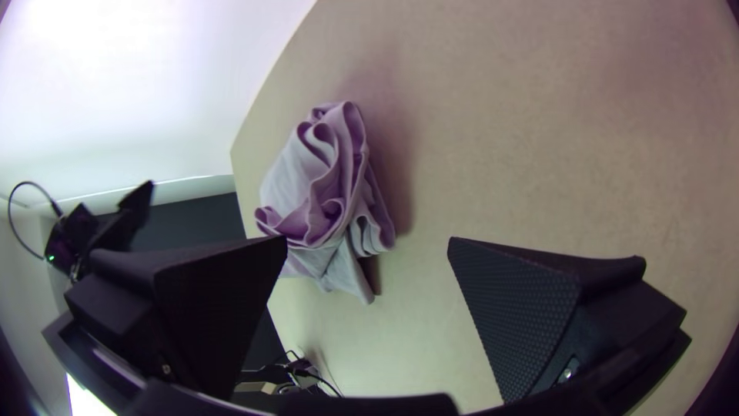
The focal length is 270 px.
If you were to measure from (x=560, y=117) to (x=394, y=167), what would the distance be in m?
0.144

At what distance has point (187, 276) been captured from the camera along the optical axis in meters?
0.049

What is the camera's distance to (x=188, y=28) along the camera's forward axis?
0.284 meters

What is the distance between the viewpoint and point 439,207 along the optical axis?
0.659ft

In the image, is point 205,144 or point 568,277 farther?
point 205,144

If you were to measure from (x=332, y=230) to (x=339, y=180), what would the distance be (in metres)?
0.043

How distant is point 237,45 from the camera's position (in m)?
0.369

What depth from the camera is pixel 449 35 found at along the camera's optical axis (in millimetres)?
168

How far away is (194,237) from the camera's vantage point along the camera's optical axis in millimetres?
1443

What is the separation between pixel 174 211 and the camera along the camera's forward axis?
55.25 inches

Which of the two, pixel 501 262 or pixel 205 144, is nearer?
pixel 501 262

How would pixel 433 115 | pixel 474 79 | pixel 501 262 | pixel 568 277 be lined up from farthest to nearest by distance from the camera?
pixel 433 115 → pixel 474 79 → pixel 501 262 → pixel 568 277

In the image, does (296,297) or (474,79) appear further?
(296,297)

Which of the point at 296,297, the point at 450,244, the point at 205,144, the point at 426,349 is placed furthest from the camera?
the point at 205,144

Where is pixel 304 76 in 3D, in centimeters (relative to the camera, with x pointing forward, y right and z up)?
(33.8, -8.7, 13.6)

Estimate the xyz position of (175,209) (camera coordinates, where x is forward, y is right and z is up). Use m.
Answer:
(1.408, -1.282, -0.222)

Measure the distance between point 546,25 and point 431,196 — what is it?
0.153m

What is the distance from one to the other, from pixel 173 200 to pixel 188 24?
5.012 feet

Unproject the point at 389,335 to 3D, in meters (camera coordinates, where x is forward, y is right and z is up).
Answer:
(0.273, 0.025, -0.190)

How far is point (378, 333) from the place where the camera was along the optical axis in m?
0.290

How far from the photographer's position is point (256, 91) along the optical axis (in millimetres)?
538

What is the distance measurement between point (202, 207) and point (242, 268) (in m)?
1.814

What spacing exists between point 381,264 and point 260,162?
387 millimetres
